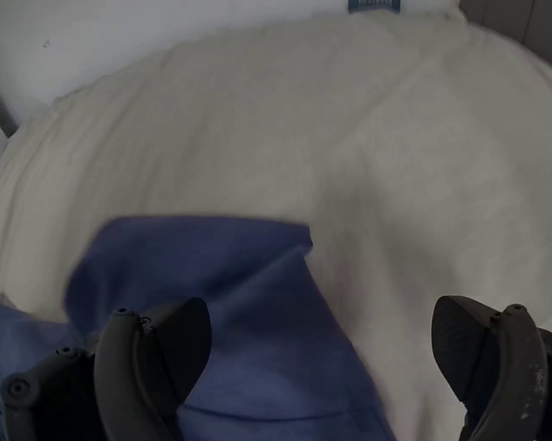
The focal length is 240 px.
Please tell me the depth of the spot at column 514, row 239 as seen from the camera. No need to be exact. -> 12 cm
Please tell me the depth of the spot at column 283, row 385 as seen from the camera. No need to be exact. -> 12 cm
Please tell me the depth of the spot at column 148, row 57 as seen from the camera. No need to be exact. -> 57 cm
